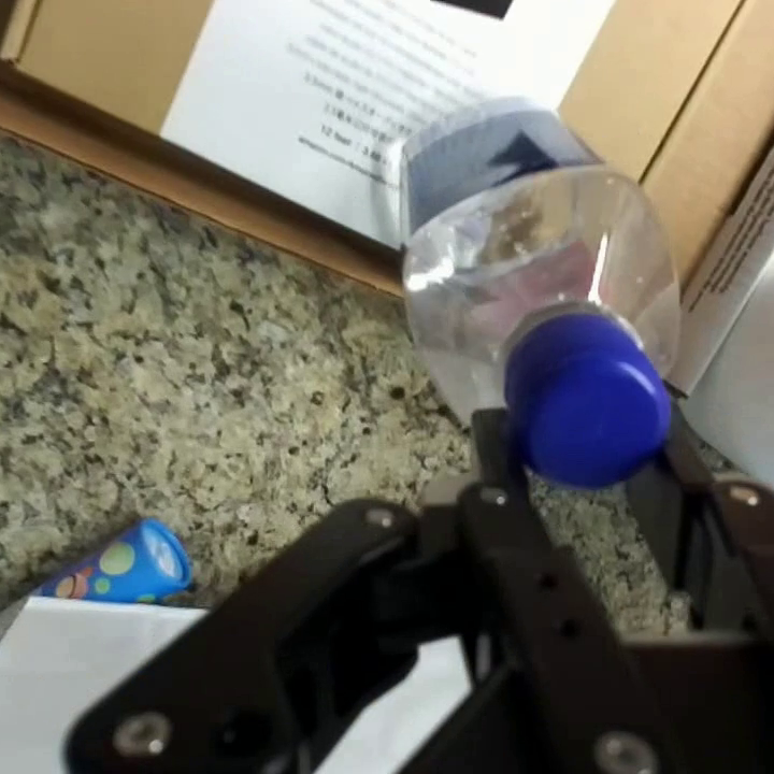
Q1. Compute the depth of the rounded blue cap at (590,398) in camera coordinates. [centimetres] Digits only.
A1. 14.5

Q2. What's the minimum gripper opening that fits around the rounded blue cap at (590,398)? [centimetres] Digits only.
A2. 2.9

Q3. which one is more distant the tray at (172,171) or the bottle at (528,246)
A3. tray

